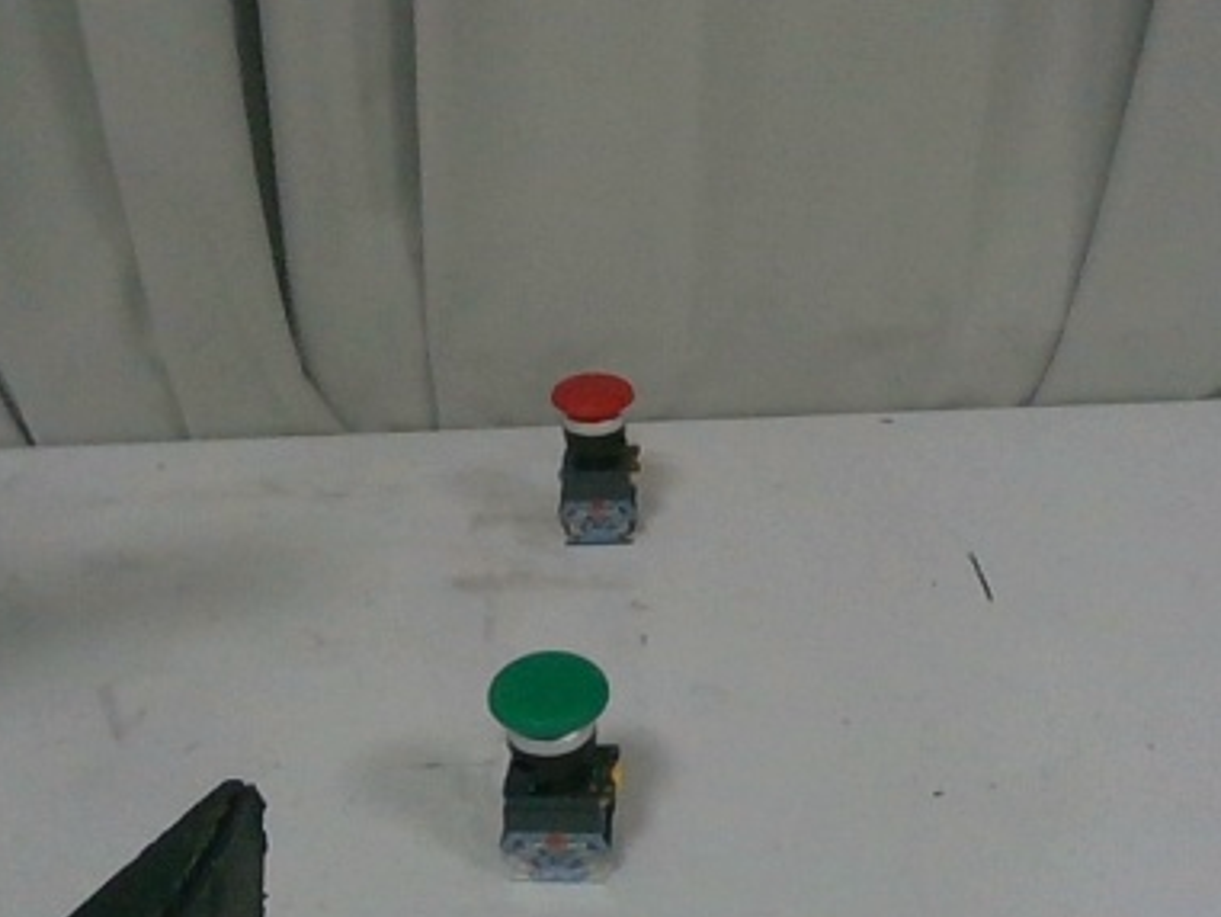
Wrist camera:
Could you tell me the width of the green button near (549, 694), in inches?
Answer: 1.5
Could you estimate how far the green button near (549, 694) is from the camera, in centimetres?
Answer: 39.9
